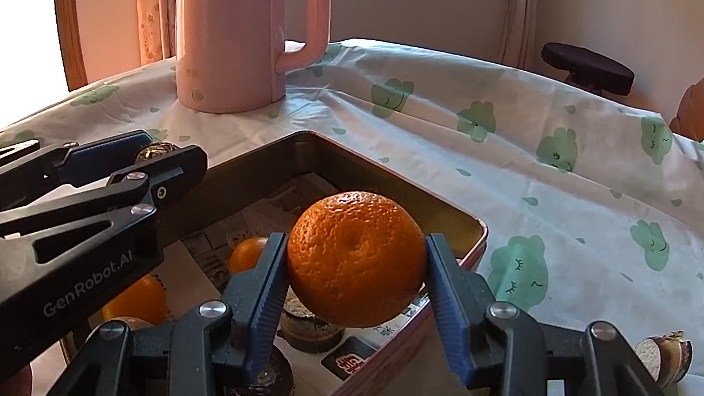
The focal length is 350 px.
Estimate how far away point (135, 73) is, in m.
0.407
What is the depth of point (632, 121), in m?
0.292
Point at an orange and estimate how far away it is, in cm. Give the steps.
Position in the image: (355, 248)
Edges: (287, 259), (426, 259)
Size in the image = 426 - 287 = 139 px
Actual size: about 4.3 cm
Distance = focal length * actual size / size in the image = 350 * 4.3 / 139 = 10.8 cm
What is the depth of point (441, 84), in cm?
37.7
